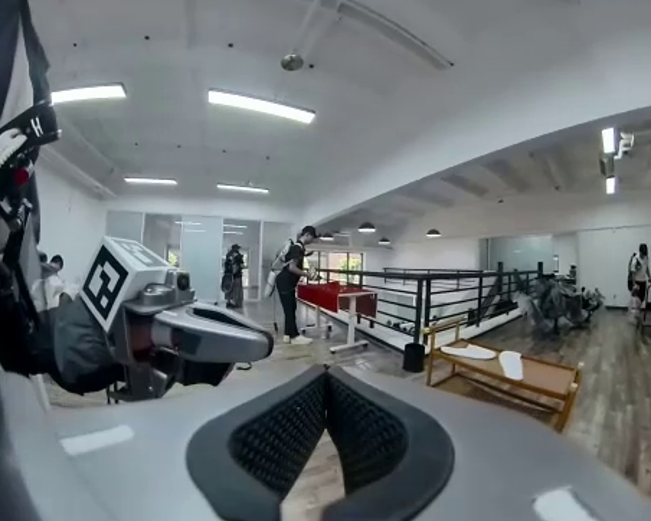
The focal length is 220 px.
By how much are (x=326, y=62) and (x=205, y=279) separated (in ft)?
17.852

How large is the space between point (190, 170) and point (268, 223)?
262.2 centimetres

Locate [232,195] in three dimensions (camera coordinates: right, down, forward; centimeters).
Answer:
(-259.0, -182.3, 565.2)

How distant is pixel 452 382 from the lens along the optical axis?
1025 mm

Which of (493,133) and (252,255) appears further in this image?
(252,255)

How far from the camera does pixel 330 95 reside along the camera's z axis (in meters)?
2.868

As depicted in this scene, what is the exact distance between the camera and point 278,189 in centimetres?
614.3

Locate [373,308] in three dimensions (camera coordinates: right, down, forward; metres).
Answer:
(0.617, 0.619, 2.702)

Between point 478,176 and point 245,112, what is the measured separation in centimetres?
578.3

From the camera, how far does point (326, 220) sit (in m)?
5.111

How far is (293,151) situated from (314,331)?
3971 mm

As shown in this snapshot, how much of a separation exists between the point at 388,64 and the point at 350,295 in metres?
3.000

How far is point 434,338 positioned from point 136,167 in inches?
282.32

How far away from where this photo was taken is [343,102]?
302.1 cm

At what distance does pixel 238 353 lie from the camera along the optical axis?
17.1 cm

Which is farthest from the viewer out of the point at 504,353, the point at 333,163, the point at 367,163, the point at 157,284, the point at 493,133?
the point at 333,163

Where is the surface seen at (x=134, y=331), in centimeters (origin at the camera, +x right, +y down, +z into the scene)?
(-17.0, 6.4, 15.2)

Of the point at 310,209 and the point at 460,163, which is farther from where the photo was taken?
the point at 310,209

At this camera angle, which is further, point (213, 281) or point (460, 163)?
point (213, 281)

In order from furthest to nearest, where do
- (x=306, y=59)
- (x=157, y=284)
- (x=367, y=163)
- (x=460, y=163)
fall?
(x=367, y=163) → (x=306, y=59) → (x=460, y=163) → (x=157, y=284)

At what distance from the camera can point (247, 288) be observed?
591.1 cm

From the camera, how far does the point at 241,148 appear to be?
4.499 metres

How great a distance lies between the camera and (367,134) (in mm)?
3386
